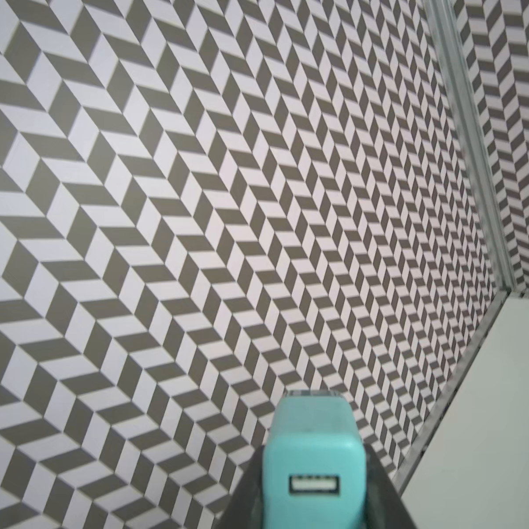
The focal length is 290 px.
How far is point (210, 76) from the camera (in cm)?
30.1
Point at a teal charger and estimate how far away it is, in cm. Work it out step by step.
Position in the image: (314, 456)
Edge pixels: (262, 459), (366, 459)
Size in pixels = 366 - 262 = 104 px
Actual size ≈ 2.6 cm
Distance from the camera = focal length · actual size / size in pixels = 290 · 2.6 / 104 = 7.2 cm
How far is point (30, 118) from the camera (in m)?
0.226
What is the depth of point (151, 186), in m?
0.277
